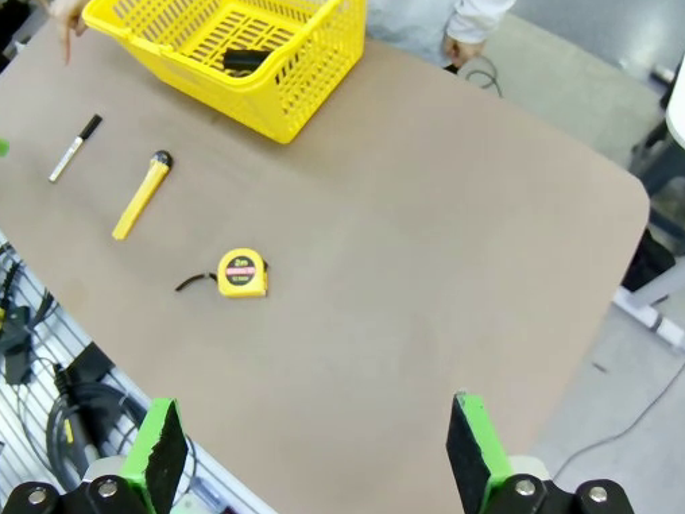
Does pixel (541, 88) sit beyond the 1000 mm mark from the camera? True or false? true
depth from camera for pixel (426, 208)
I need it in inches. ~23.5 in
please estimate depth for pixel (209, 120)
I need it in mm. ~690 mm
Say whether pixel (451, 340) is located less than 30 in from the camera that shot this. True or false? true
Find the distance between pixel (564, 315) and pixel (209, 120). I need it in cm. ~55.0 cm
